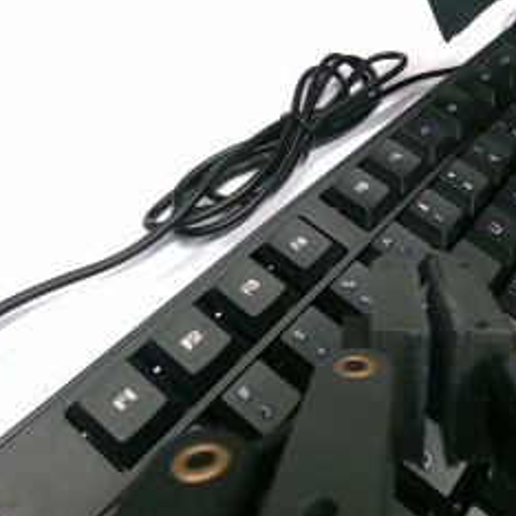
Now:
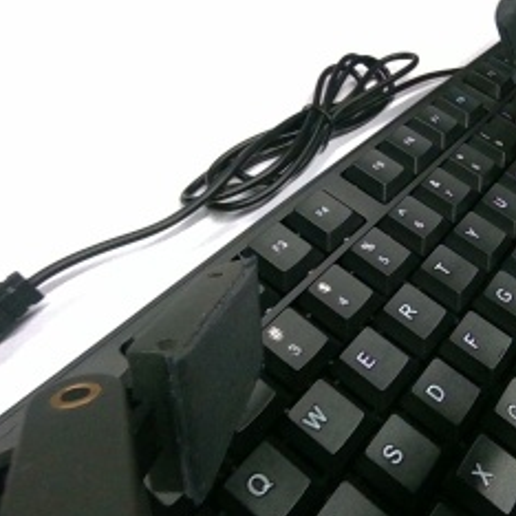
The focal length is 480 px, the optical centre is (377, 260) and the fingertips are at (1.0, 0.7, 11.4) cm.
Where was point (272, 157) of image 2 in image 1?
[247, 173]
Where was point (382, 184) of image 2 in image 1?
[365, 208]
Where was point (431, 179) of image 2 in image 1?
[419, 202]
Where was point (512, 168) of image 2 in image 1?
[508, 187]
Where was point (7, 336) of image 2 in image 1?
out of view
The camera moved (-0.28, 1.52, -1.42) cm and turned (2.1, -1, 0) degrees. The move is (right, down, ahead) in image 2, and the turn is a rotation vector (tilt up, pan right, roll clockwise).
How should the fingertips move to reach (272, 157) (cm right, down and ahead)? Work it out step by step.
Match in image 1: (247, 173)
Lens distortion: small
With the camera's turn undone = (247, 173) rotated by (-2.1, 1, 0) degrees = (257, 191)
Disparity in y = 191 − 157 = 34 px
Pixels from centre = 191 − 260 = -69 px
Depth = (focal length × move down − pixels from centre × move ahead) / disparity = (480 × 1.52 − (-69) × (-1.42)) / 34 = (729.6 − 97.98) / 34 = 631.62 / 34 = 18.6 cm
Right of the camera = (x − centre x) × depth / focal length = (272 − 377) × 18.6 / 480 = -4.1 cm
Down from the camera = (y − centre y) × depth / focal length = (157 − 260) × 18.6 / 480 = -4.0 cm
From the fingertips = (right, down, depth) − fingertips = (-4.1, -4.0, 18.6) − (1.0, 0.7, 11.4) = (-5.1, -4.7, 7.2) cm
Would the fingertips close on that exact spot? no
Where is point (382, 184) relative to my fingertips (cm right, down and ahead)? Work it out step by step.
Match in image 1: (365, 208)
Lens distortion: small
With the camera's turn undone = (365, 208) rotated by (-2.1, 1, 0) degrees = (373, 226)
Disparity in y = 226 − 184 = 42 px
Pixels from centre = 226 − 260 = -34 px
Depth = (focal length × move down − pixels from centre × move ahead) / disparity = (480 × 1.52 − (-34) × (-1.42)) / 42 = (729.6 − 48.28) / 42 = 681.32 / 42 = 16.2 cm
Right of the camera = (x − centre x) × depth / focal length = (382 − 377) × 16.2 / 480 = 0.2 cm
Down from the camera = (y − centre y) × depth / focal length = (184 − 260) × 16.2 / 480 = -2.6 cm
From the fingertips = (right, down, depth) − fingertips = (0.2, -2.6, 16.2) − (1.0, 0.7, 11.4) = (-0.8, -3.3, 4.8) cm
Would the fingertips close on that exact spot? no
